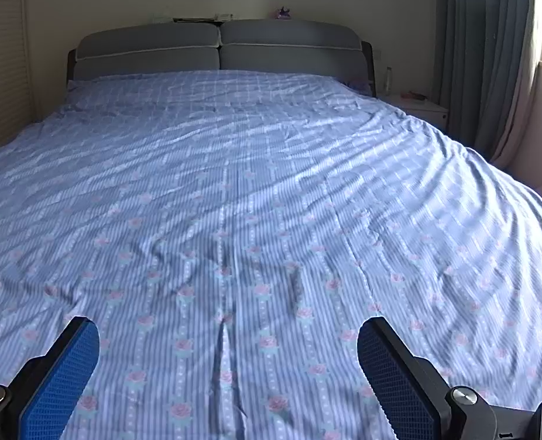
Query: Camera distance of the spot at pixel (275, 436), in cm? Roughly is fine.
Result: 32 cm.
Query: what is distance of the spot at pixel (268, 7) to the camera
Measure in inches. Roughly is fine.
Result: 83 in.
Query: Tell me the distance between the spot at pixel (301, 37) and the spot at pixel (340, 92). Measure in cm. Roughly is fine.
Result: 60 cm.
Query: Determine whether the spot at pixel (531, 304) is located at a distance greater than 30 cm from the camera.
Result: Yep.
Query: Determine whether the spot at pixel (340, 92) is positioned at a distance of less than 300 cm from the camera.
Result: Yep.
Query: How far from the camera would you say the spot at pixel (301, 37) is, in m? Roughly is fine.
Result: 2.00 m.
